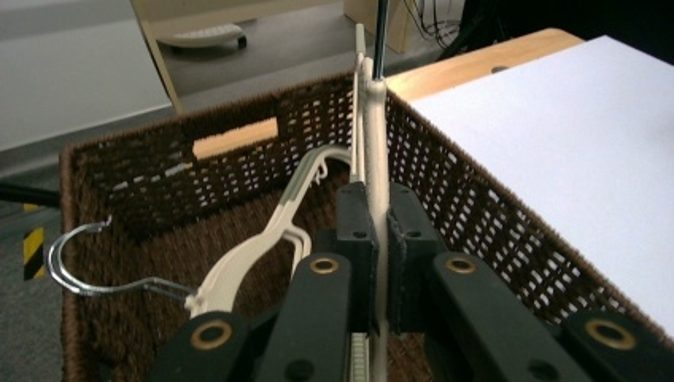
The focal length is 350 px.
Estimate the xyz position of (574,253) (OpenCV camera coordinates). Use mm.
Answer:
(137, 36, 198)

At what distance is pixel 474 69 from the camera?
0.611m

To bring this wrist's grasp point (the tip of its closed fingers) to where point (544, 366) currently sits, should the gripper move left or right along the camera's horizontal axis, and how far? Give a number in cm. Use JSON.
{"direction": "right", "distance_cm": 2.0}

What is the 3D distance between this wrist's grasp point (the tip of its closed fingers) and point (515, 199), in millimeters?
153

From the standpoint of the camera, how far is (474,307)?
0.195ft

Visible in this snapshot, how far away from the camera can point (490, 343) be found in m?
0.052

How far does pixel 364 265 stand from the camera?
0.080 m

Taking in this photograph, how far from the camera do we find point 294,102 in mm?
321

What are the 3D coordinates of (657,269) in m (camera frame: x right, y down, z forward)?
(0.311, 0.076, 0.333)

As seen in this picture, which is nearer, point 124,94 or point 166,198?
point 166,198

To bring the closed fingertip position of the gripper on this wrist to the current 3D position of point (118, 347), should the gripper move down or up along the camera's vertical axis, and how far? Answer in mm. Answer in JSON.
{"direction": "down", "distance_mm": 87}

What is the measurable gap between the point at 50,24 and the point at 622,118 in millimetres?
1423

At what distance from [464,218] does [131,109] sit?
138.9cm

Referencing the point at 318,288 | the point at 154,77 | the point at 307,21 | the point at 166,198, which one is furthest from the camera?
the point at 307,21

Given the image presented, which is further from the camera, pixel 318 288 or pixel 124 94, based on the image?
pixel 124 94

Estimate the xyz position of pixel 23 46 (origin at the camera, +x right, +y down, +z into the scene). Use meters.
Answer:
(-0.937, -0.429, 1.022)

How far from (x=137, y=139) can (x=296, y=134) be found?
141 mm

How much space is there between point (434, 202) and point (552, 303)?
0.116m

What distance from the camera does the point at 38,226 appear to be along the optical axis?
1140mm

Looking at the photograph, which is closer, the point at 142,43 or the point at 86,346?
the point at 86,346

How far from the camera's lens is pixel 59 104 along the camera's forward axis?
116.9 cm

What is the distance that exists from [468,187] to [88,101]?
139.3cm

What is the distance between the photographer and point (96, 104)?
48.18 inches

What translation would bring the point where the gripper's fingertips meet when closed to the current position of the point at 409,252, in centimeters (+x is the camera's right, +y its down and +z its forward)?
(0.7, 0.6, -3.6)

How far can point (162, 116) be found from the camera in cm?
137.6

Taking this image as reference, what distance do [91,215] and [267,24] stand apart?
2042 mm

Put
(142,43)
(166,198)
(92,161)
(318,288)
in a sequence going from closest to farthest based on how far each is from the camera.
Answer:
(318,288)
(92,161)
(166,198)
(142,43)
